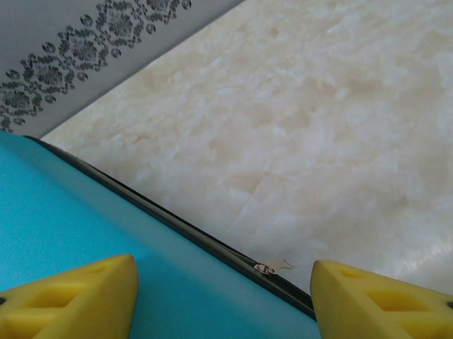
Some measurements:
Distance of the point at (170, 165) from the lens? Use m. Estimated at 0.348 m.
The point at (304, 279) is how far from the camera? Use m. The depth is 0.258 m.
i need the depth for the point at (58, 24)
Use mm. 331 mm, roughly.
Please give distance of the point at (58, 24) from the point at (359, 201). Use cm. The distance is about 39.4 cm.
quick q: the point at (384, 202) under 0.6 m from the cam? yes
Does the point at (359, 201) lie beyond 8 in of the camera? yes
